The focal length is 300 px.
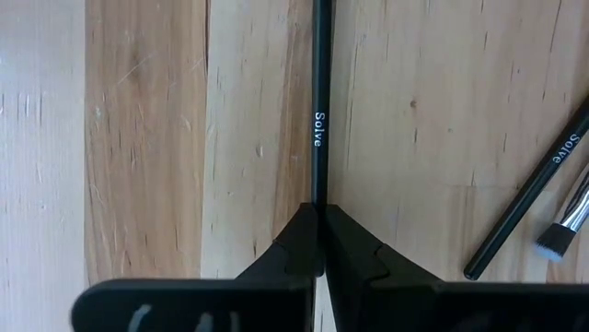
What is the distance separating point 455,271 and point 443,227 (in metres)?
0.016

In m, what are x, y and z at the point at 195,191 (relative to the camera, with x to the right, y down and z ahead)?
(-0.032, 0.007, 0.095)

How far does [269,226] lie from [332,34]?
0.062 m

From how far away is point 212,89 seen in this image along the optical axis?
91mm

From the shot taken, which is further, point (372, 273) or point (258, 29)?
point (258, 29)

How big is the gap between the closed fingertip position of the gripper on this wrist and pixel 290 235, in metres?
0.034

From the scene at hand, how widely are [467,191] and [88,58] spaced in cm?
12.5

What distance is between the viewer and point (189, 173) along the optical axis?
3.69 inches

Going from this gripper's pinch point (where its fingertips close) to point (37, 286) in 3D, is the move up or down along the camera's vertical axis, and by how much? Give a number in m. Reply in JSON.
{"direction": "down", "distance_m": 0.020}

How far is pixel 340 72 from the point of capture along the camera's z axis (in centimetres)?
9.1

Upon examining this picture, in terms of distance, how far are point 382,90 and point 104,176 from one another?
0.299 ft

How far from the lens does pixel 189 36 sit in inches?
3.50

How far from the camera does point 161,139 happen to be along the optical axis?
92mm

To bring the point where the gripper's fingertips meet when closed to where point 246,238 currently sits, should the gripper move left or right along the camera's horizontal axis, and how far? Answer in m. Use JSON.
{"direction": "left", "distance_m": 0.026}

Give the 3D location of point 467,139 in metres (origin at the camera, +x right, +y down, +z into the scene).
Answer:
(0.054, -0.009, 0.093)

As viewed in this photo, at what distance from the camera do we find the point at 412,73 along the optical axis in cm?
9.1

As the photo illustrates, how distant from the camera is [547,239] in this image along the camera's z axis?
0.096m

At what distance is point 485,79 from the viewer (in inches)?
3.58

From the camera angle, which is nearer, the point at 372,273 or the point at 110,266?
the point at 372,273

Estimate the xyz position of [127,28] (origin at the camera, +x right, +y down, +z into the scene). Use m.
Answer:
(-0.051, -0.042, 0.088)

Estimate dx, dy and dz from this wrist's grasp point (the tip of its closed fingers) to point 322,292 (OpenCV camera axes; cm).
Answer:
(-0.1, 2.3, -1.0)

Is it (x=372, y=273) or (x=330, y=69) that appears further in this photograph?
(x=330, y=69)

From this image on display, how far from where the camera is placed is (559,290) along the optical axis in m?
0.035

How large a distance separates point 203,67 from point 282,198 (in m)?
0.047

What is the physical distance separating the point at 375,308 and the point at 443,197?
2.09 inches
